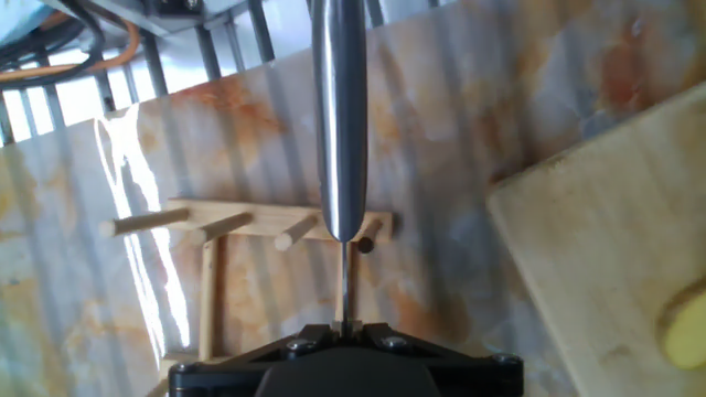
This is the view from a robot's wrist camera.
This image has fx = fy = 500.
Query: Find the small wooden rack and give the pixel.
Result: (254, 225)
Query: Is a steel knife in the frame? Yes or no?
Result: yes
